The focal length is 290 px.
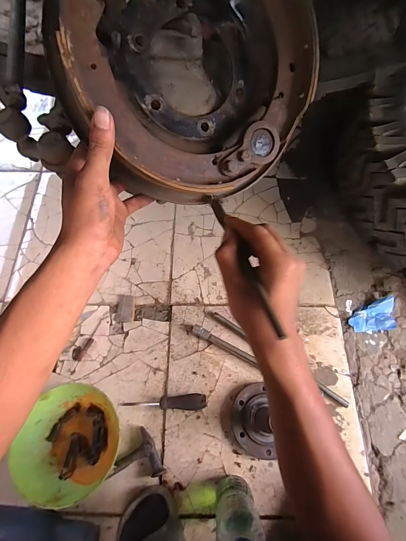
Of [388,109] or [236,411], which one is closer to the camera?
[236,411]

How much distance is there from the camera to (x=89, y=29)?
24.4cm

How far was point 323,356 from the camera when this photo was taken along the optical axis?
0.632 m

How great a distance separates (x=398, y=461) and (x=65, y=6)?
0.825 m

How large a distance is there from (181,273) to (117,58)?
48.8 cm

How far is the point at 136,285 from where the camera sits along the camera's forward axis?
70.5 cm

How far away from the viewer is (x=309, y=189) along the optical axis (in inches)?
32.63

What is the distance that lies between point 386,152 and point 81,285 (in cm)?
68.2

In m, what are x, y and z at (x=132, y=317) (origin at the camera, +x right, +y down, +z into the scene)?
(-0.164, 0.110, 0.669)

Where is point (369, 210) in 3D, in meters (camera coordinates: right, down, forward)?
(0.388, -0.140, 0.672)

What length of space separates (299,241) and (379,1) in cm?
72.3

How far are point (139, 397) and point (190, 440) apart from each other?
13.1 cm

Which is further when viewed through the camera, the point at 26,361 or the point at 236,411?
the point at 236,411

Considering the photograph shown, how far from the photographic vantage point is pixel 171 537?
47.0cm

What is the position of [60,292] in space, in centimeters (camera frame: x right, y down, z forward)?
(-12.4, 1.9, 25.2)

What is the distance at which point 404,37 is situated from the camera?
475mm

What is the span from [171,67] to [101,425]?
2.009 ft

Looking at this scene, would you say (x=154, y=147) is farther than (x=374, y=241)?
No

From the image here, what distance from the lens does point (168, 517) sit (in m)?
0.491

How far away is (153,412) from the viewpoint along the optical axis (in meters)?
0.589

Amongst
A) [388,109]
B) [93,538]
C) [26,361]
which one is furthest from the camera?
[388,109]

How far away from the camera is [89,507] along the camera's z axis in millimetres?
521

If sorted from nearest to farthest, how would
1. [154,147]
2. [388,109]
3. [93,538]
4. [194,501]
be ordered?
1. [154,147]
2. [93,538]
3. [194,501]
4. [388,109]
